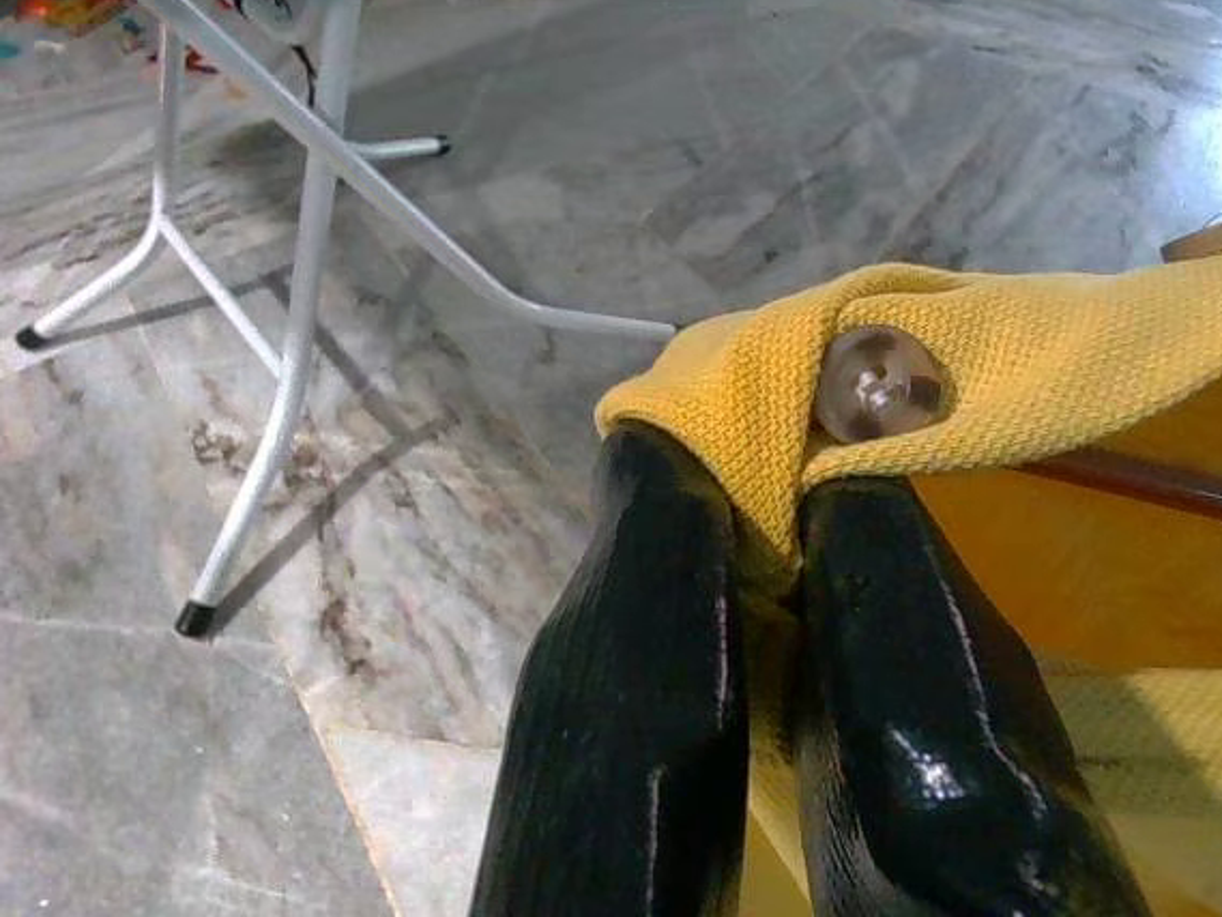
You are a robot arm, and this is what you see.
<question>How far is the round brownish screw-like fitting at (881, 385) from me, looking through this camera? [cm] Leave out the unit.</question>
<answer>8.0</answer>
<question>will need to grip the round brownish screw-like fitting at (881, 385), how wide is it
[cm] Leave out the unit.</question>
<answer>1.2</answer>
